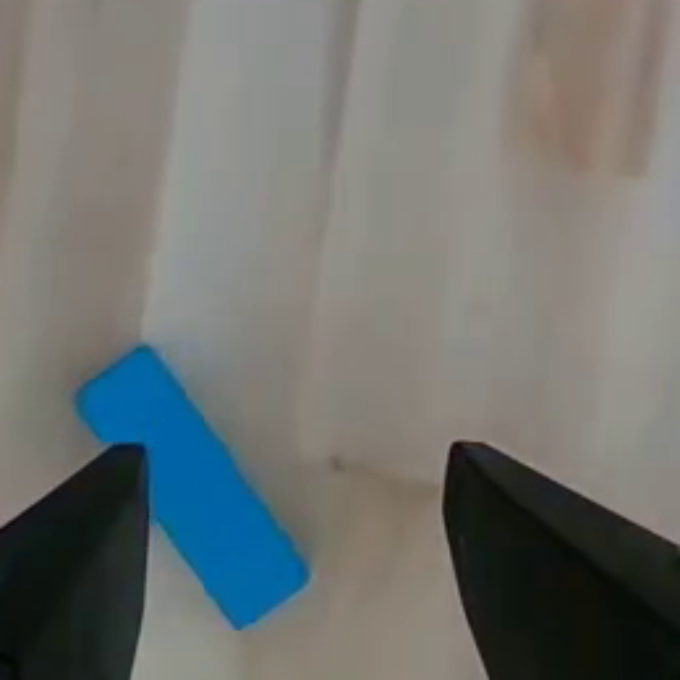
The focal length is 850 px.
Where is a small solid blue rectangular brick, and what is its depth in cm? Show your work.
Pixel: (207, 508)
Endpoints: (109, 370), (276, 604)
Size in pixels = sqrt((276 - 109)**2 + (604 - 370)**2) = 287 px
Physical size ~ 7.4 cm
Distance from the camera = focal length * physical size / size in pixels = 850 * 7.4 / 287 = 21.9 cm
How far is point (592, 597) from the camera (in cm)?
7.3
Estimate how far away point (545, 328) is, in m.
0.23
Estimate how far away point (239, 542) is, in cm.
21.8
